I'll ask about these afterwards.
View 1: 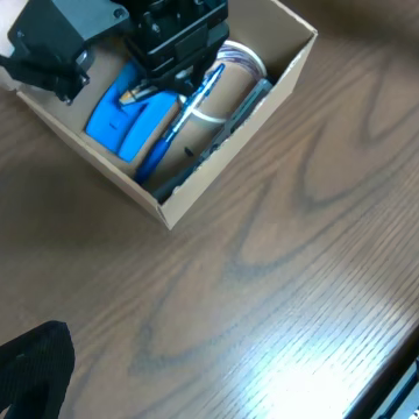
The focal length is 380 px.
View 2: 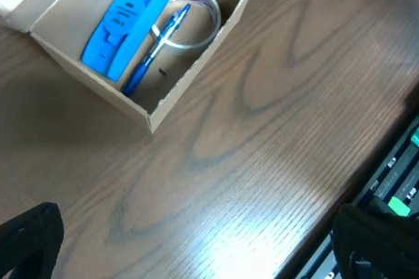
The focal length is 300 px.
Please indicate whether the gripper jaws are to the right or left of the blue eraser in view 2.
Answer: Right
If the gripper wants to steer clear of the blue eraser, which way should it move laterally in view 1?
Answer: Right
